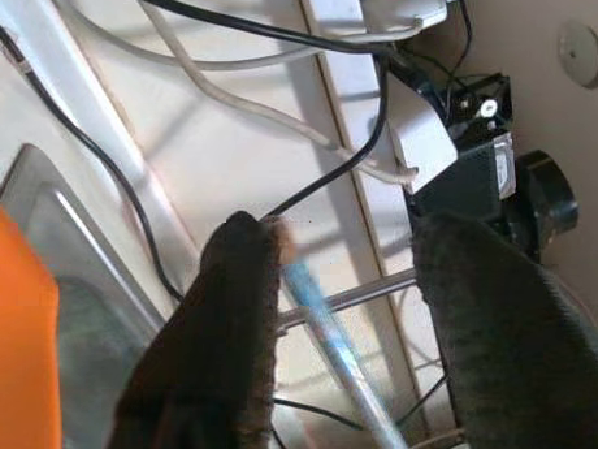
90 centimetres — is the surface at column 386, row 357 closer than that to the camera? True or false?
True.
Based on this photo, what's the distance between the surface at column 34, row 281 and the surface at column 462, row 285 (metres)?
0.141 metres.
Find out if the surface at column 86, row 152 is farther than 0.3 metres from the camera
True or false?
True.
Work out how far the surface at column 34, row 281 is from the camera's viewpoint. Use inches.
6.7 inches.
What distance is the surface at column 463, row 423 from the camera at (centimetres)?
7.6 centimetres.
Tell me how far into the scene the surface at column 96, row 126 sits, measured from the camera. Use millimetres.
405 millimetres.
